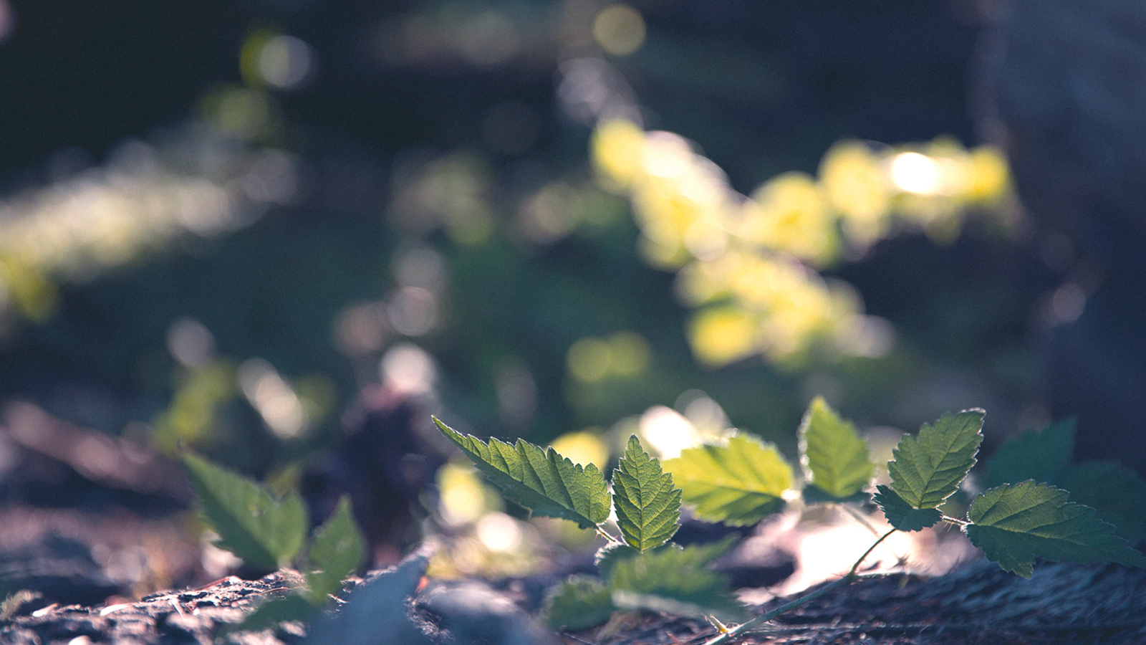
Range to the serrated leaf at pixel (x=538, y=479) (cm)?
That's 23.8 cm.
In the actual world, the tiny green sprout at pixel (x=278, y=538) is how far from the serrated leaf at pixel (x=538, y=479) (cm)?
Looks like 7.6 cm.
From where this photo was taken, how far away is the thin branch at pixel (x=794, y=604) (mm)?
235 mm.
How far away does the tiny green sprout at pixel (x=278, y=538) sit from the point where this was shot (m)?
It's 0.255 m away.
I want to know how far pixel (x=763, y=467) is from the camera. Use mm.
Depth: 265 mm.
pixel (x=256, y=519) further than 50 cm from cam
nope
